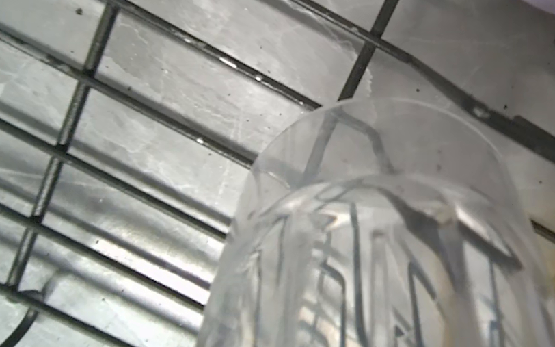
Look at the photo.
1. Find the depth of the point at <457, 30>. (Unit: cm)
14.9 centimetres
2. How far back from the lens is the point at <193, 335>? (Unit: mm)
203 millimetres
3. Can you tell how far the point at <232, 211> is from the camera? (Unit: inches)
7.3 inches
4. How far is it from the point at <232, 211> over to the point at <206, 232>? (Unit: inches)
0.5 inches
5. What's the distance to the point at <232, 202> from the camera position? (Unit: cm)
18.4 centimetres
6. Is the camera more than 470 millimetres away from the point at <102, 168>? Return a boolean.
false
